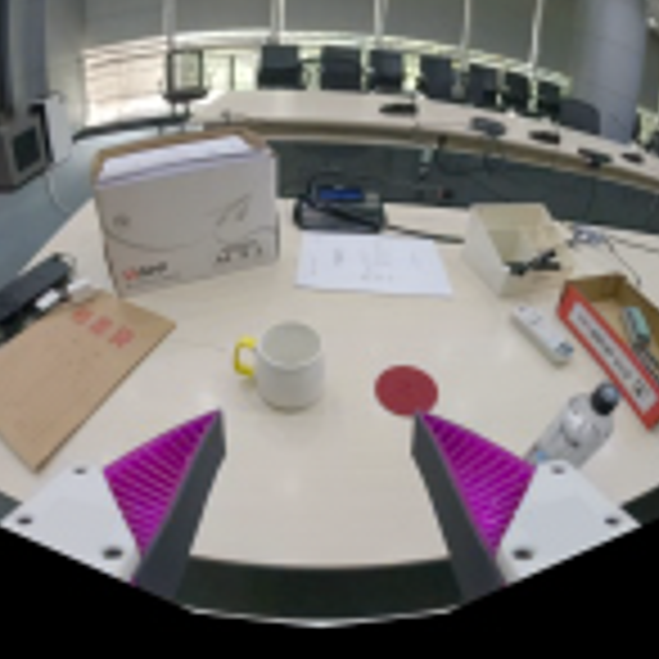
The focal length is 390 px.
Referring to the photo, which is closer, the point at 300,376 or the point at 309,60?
the point at 300,376

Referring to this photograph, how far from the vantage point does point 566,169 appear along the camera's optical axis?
73.03 inches

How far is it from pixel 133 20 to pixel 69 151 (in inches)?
75.69

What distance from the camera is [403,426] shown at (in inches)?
19.98

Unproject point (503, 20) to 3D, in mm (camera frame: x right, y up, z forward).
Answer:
(2636, 4386, 3993)

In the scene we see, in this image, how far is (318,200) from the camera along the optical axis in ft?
2.892

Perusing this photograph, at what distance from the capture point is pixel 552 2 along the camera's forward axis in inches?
146.57

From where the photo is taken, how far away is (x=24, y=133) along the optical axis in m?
2.485

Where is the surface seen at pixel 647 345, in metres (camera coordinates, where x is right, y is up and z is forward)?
(0.649, -0.065, 0.606)

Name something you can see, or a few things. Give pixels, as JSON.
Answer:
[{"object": "small clear bottle", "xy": [575, 426]}, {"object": "white ceramic mug", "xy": [286, 363]}]

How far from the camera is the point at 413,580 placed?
989 millimetres

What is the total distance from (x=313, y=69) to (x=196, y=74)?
1.467 m

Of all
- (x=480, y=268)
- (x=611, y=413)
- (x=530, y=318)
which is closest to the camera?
(x=611, y=413)

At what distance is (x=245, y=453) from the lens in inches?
18.18

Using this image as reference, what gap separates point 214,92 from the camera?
166.69 inches

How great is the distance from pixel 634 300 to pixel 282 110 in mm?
1835

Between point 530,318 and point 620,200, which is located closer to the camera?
point 530,318

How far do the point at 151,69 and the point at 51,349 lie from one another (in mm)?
4989
